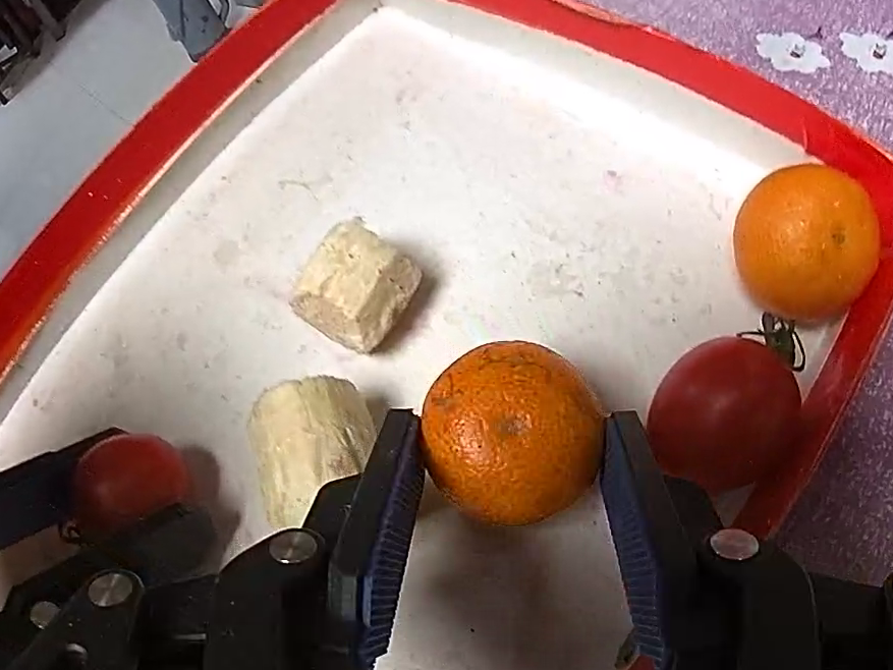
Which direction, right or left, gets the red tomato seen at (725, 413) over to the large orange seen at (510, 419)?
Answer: left
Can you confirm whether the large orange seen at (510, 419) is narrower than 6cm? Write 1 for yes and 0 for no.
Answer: 1
